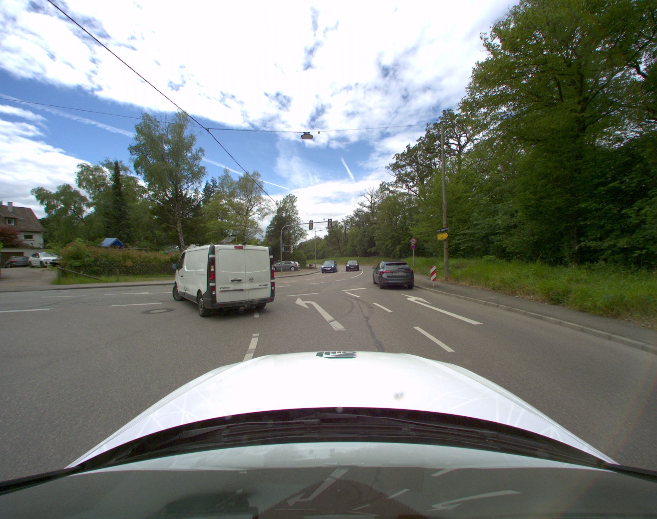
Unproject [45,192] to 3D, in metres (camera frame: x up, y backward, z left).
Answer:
(9.07, -34.32, 40.11)

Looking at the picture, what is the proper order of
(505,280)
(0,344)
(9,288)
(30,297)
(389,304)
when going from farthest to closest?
1. (9,288)
2. (30,297)
3. (505,280)
4. (389,304)
5. (0,344)

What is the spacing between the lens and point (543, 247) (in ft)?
44.7

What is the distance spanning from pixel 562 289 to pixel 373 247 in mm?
56180

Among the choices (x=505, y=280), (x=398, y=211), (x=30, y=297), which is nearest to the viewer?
(x=505, y=280)

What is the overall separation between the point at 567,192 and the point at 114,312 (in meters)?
18.5

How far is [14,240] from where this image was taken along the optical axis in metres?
40.1

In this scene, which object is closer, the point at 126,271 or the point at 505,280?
the point at 505,280

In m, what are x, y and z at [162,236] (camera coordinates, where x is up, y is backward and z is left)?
(2.32, -27.13, 18.88)

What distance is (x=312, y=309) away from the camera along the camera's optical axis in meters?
7.43

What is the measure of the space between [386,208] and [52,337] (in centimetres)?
4346

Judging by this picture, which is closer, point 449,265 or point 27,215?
point 449,265

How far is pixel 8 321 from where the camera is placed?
6.41 metres

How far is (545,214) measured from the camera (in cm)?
1160

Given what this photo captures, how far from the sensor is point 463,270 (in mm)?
13053

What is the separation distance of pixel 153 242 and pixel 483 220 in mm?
35076

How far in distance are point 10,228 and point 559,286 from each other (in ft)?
220

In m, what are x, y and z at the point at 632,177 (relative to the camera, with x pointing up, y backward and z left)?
(2.92, -8.98, -10.95)

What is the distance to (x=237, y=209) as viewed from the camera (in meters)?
43.6

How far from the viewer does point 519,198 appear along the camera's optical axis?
39.8ft

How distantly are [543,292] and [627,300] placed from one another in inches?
83.0

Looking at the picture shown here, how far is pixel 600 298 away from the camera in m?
5.59

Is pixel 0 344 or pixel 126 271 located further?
pixel 126 271
